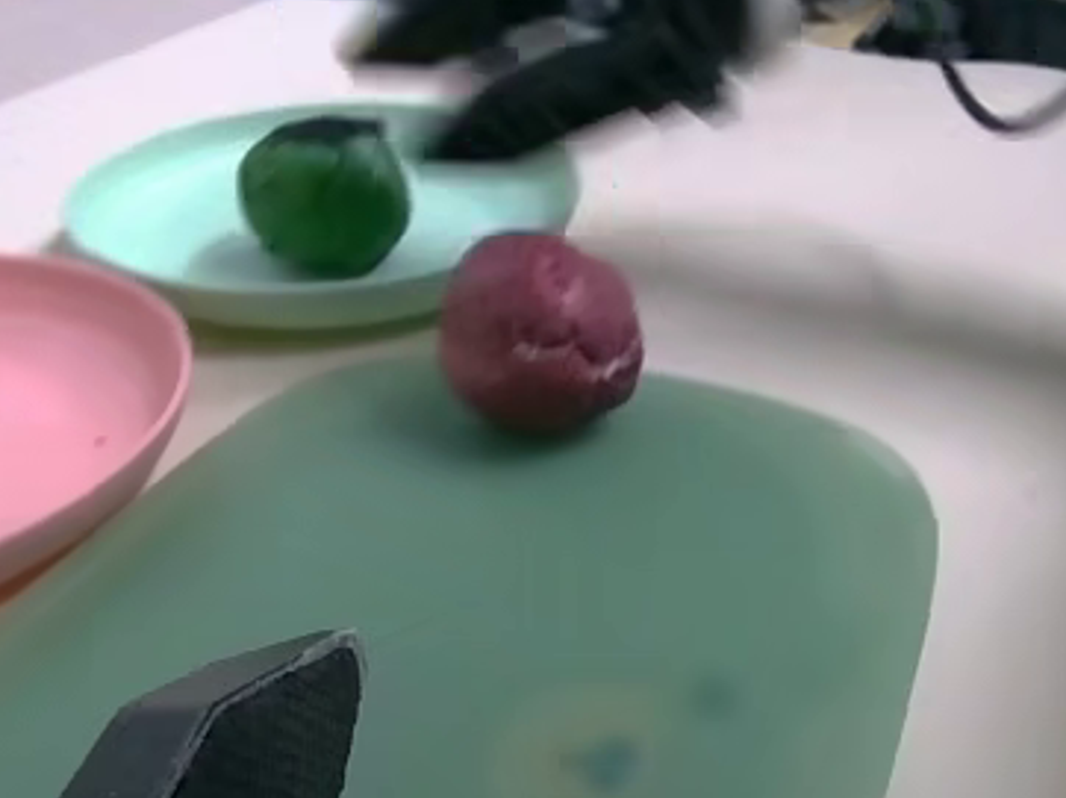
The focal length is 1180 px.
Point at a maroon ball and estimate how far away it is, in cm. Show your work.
Pixel: (537, 345)
Opposite edges: (540, 234), (540, 434)
Size in pixels = 434 - 234 = 200 px
Real size ≈ 5.5 cm
Distance = focal length × real size / size in pixels = 1180 × 5.5 / 200 = 32.5 cm
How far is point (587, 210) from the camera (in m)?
0.486
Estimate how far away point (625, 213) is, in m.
0.484
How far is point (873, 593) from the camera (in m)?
0.296
